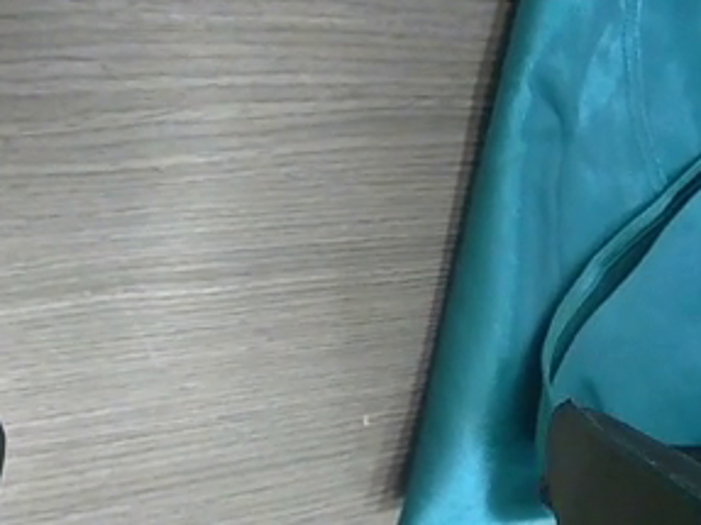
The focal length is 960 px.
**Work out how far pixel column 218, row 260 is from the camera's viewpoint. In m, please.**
0.270 m

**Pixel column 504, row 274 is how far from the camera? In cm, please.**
30.7 cm

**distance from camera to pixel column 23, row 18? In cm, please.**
22.6 cm

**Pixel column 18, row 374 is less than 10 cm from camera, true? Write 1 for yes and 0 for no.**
0

